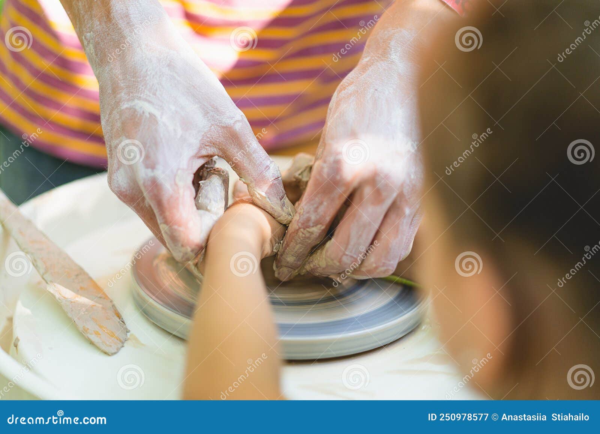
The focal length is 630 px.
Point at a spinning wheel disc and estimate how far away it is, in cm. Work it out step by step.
Pixel: (293, 308)
Opposite edges: (135, 289), (418, 322)
Span in the image = sqrt((418 - 135)**2 + (322 - 289)**2) = 285 px
Physical span ~ 24.5 cm
Depth = focal length * physical span / span in the image = 630 * 24.5 / 285 = 54.2 cm
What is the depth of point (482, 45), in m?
0.48
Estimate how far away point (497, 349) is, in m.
0.52
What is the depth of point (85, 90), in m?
0.71
